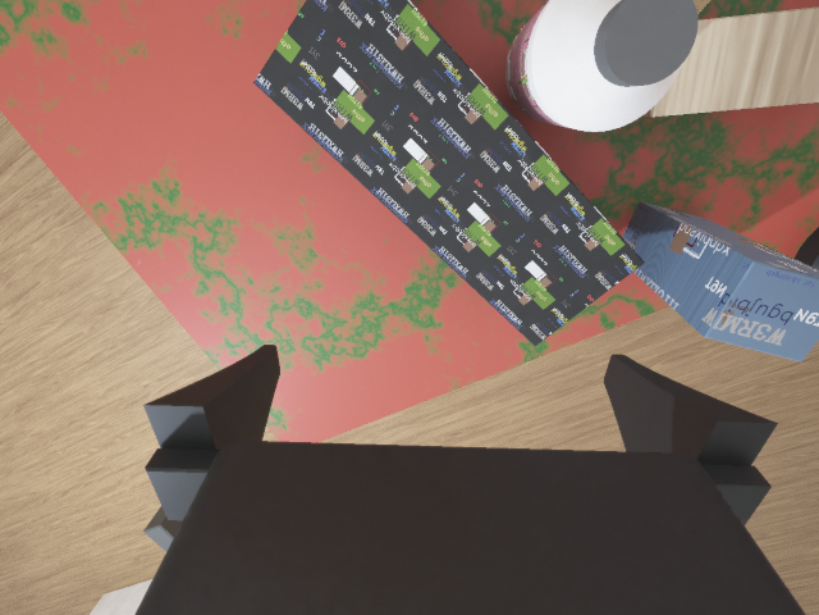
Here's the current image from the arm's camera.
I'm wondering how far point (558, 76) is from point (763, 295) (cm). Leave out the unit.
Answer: 14
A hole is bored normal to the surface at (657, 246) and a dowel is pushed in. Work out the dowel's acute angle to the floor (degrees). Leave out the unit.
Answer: 0
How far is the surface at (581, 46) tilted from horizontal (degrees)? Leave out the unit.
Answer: 55
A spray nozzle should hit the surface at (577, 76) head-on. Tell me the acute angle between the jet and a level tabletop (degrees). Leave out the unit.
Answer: 35
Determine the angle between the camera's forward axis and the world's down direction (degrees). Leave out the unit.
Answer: 26
